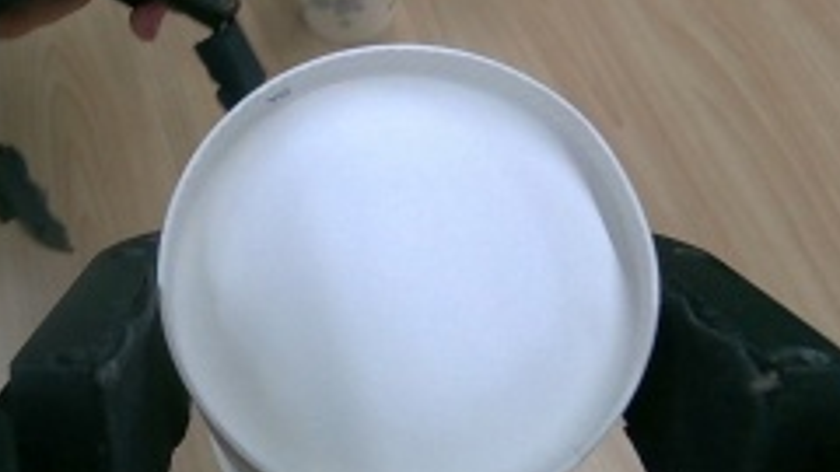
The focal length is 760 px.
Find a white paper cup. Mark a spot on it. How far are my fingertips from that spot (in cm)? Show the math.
Where the fingertips would meet: pixel (394, 288), depth ≈ 11.2 cm
White paper cup: pixel (411, 288), depth ≈ 8.5 cm
Forward = object depth - fingertip depth = 8.5 - 11.2 = -2.7 cm
Right of the fingertips ≈ 0.0 cm
Down from the fingertips ≈ -0.2 cm
Distance = √(forward² + right² + down²) = √((-2.7)² + 0.0² + (-0.2)²) = 2.7 cm
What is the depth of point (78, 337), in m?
0.073
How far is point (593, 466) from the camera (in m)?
0.334
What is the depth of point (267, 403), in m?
0.080
